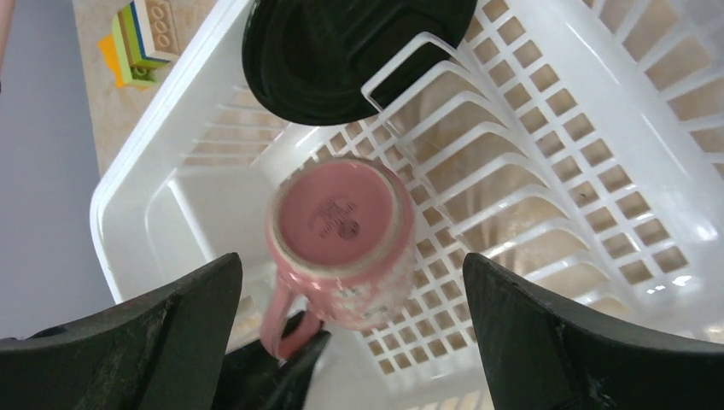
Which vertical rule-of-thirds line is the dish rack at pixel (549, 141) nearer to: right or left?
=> right
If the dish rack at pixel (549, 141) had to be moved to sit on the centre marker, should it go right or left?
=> left
